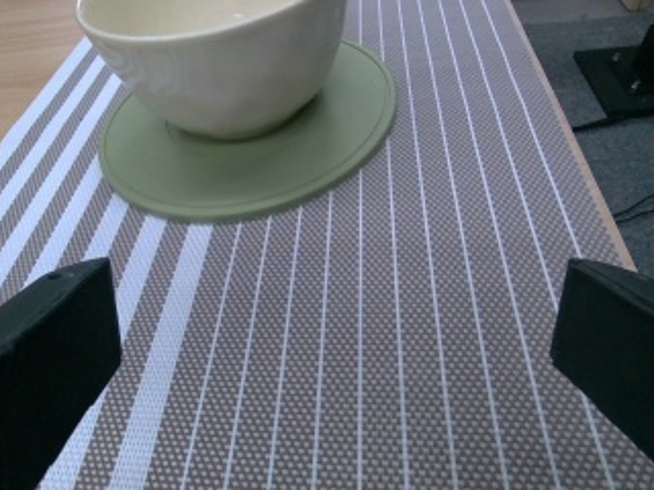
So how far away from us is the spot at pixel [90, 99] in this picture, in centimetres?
27 centimetres

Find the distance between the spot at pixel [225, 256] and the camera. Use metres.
0.18 metres

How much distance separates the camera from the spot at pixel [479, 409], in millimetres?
133 millimetres

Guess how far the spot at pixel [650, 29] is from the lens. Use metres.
1.20 metres

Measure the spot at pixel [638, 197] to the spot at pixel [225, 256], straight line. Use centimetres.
113 centimetres

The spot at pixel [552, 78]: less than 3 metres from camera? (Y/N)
Y

